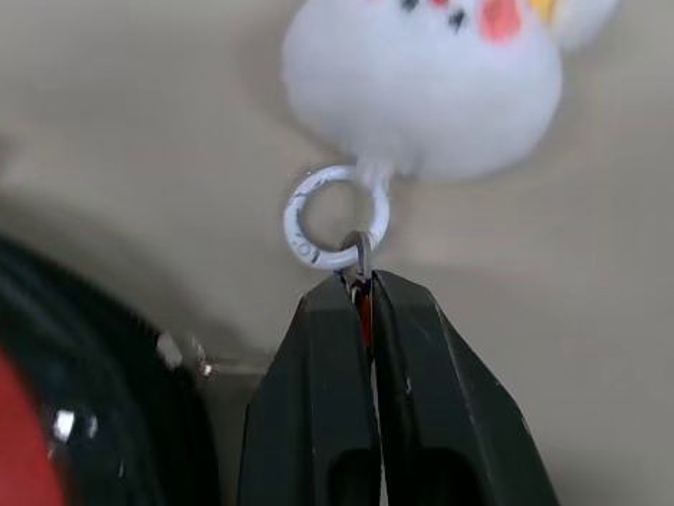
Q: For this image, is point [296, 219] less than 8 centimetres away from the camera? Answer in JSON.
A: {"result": false}
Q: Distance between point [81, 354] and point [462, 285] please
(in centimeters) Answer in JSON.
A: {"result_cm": 7.4}
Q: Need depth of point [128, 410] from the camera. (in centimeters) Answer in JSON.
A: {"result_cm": 9.4}
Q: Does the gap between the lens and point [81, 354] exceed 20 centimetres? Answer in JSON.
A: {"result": false}
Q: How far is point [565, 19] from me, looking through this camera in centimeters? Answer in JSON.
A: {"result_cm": 12.1}
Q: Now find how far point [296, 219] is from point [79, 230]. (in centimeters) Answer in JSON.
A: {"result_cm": 4.8}
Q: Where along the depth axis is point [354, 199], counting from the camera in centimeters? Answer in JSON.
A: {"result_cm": 12.0}
